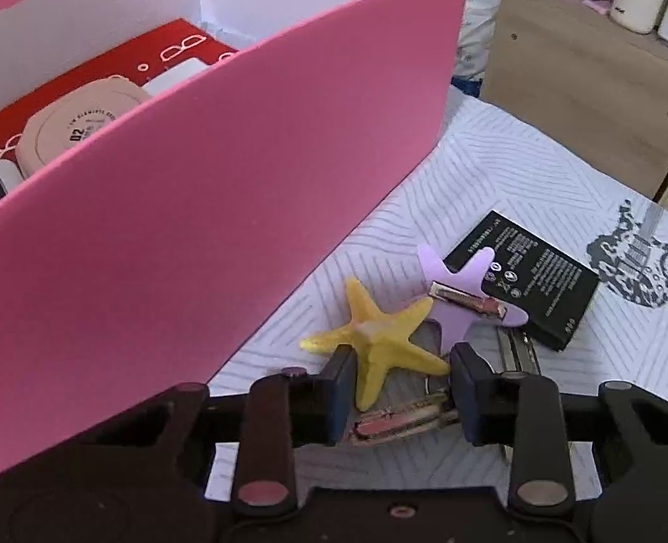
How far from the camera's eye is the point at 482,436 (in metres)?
0.091

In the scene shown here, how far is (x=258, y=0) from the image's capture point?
260 mm

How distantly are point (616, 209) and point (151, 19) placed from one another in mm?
313

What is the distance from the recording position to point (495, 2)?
113.5 centimetres

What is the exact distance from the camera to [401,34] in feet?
0.500

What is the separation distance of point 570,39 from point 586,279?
0.810 m

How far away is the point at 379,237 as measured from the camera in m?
0.210

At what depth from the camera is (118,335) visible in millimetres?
108

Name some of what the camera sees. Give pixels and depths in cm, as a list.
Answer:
- yellow starfish (385, 342): 14.1 cm
- pink hair clip (394, 422): 14.7 cm
- black battery (528, 275): 19.1 cm
- purple star clip (464, 288): 18.0 cm

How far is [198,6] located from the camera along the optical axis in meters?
0.288

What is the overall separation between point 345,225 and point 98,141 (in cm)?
13.2

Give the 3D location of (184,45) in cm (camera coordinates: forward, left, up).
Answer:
(26.3, 9.7, 13.8)

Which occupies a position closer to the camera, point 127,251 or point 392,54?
point 127,251

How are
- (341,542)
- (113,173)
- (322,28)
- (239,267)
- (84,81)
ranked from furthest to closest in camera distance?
(84,81), (239,267), (322,28), (113,173), (341,542)

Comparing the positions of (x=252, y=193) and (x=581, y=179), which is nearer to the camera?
(x=252, y=193)

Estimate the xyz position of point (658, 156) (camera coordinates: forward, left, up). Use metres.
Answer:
(0.769, -0.643, 0.229)

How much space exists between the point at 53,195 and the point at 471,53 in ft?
3.951

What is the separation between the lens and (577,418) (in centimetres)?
8.1
